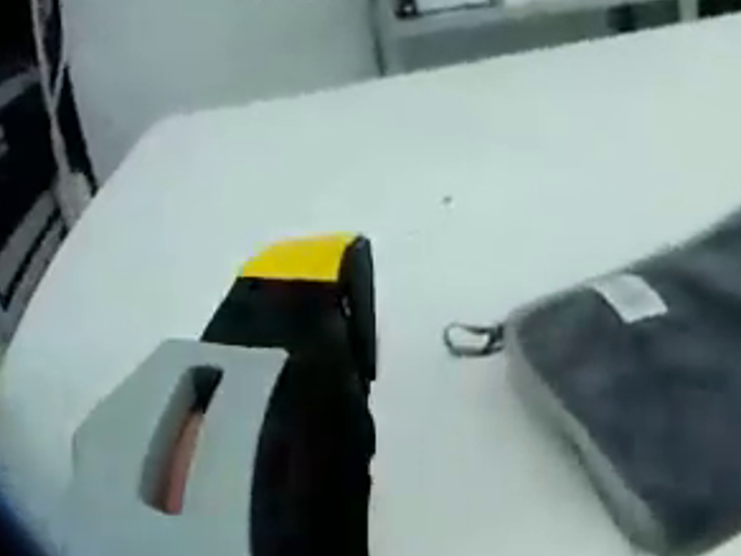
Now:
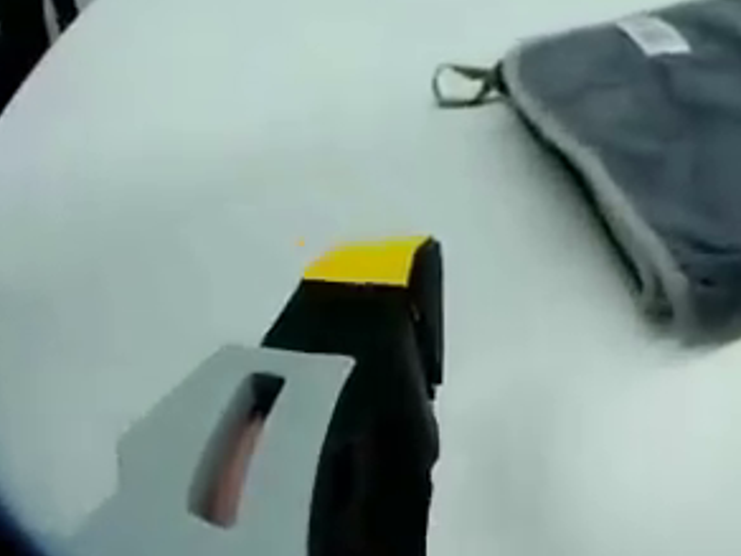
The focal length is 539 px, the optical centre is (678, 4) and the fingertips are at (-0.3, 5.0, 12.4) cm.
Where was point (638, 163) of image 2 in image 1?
[617, 434]
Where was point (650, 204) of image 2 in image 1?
[628, 467]
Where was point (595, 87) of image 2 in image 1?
[581, 357]
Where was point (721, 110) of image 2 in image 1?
[691, 373]
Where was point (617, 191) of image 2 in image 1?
[601, 456]
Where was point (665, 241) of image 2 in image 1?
[641, 497]
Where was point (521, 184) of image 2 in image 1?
[524, 436]
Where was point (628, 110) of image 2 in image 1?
[609, 380]
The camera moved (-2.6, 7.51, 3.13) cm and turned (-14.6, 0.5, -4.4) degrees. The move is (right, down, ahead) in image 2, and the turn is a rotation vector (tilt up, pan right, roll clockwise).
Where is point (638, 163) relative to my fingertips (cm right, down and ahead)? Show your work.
Same point in image 1: (617, 434)
Lens distortion: too large to triangulate
Depth by eye ≈ 18.6 cm
Right of the camera ≈ -1.4 cm
Down from the camera ≈ 5.7 cm
Offset = (right, down, depth) − fingertips = (-1.4, 5.7, 18.6) − (-0.3, 5.0, 12.4) = (-1.1, 0.7, 6.2) cm
Would the fingertips close on that exact spot? no
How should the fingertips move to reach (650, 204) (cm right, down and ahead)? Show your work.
Same point in image 1: (628, 467)
Lens distortion: too large to triangulate
Depth by eye ≈ 16.8 cm
Right of the camera ≈ -0.9 cm
Down from the camera ≈ 6.5 cm
Offset = (right, down, depth) − fingertips = (-0.9, 6.5, 16.8) − (-0.3, 5.0, 12.4) = (-0.6, 1.5, 4.4) cm
Would the fingertips close on that exact spot? no
